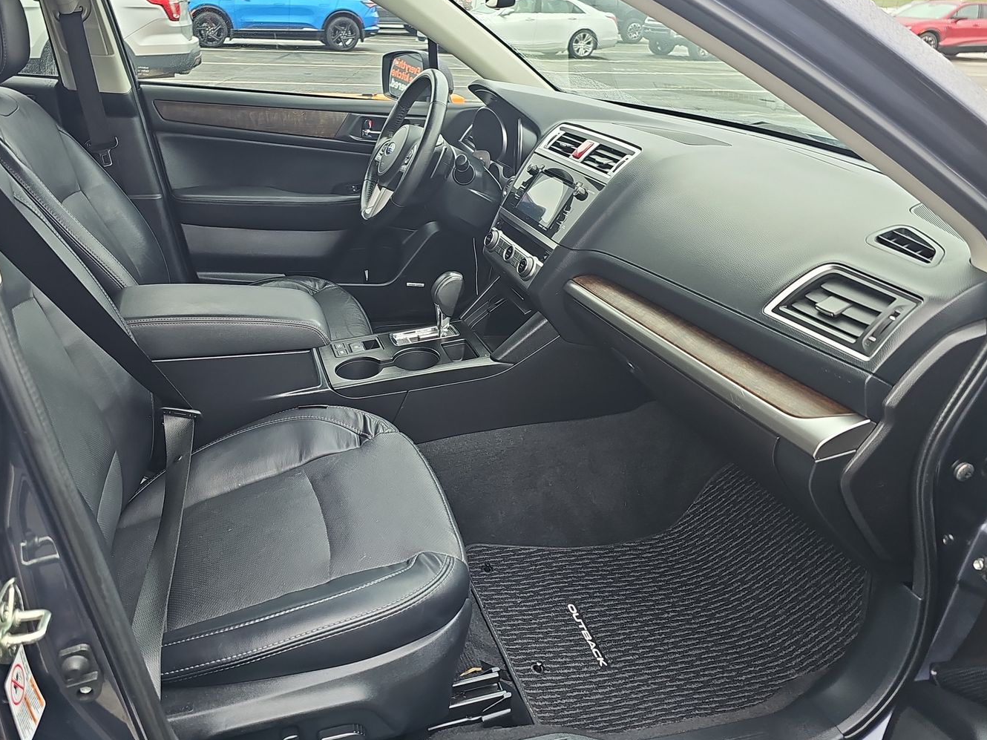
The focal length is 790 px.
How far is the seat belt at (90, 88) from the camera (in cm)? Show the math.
Opposite edges: (69, 12), (109, 167)
True span ~ 38.3 cm
Span in pixels = sqrt((109 - 69)**2 + (167 - 12)**2) = 160 px
Distance from the camera = focal length * true span / span in pixels = 790 * 38.3 / 160 = 189.1 cm
